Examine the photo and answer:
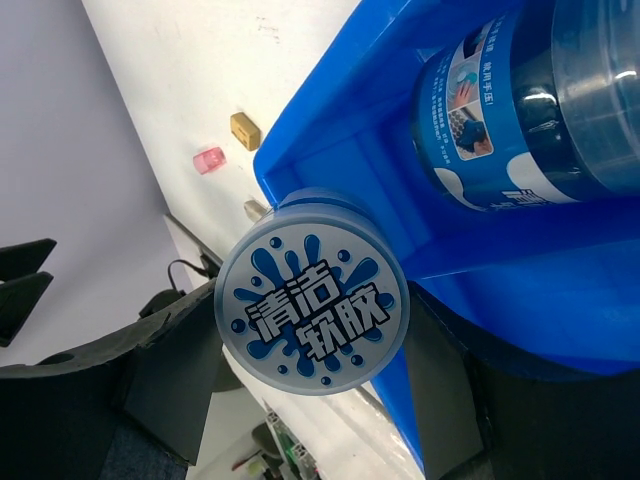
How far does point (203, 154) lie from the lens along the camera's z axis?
0.485m

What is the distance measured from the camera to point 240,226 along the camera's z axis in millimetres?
535

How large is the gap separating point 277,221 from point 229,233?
1.606 feet

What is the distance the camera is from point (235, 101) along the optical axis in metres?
0.375

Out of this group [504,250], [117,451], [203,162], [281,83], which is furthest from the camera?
[203,162]

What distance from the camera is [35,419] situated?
0.053 meters

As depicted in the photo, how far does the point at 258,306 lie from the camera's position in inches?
4.85

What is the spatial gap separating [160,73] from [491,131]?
0.503 m

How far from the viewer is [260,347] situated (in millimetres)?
125

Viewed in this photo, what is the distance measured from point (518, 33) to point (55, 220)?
88.3 centimetres

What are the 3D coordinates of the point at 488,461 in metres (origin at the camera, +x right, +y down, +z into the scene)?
(0.028, 0.040, 0.069)

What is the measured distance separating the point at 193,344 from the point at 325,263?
0.044 meters

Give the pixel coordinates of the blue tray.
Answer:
(330, 131)

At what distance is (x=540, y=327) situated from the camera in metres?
0.214

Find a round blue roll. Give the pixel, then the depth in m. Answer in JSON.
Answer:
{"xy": [312, 290], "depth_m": 0.122}

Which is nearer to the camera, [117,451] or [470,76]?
[117,451]

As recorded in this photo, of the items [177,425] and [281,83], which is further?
[281,83]

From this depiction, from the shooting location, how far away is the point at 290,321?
124 millimetres

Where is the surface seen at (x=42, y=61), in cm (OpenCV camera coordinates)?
(-48.6, -29.8, 65.8)
